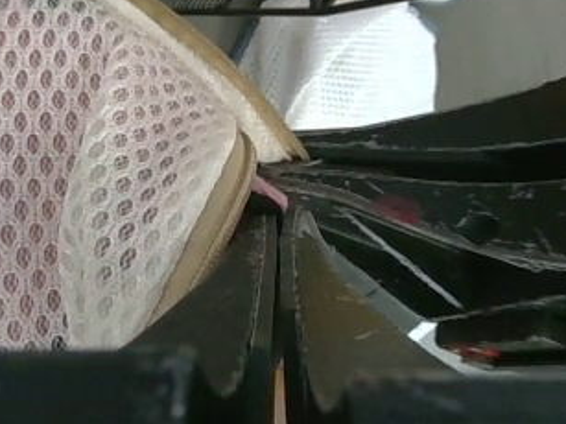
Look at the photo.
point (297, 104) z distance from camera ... 38.8 cm
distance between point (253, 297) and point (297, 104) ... 29.9 cm
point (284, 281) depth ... 10.5 cm
